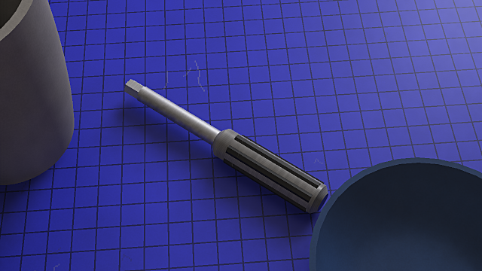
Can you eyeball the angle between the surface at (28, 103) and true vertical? 2°
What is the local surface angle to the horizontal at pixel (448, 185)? 54°
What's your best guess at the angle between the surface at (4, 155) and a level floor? 84°
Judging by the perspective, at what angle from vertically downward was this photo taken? 32°
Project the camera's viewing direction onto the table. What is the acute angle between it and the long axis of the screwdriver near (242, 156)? 54°
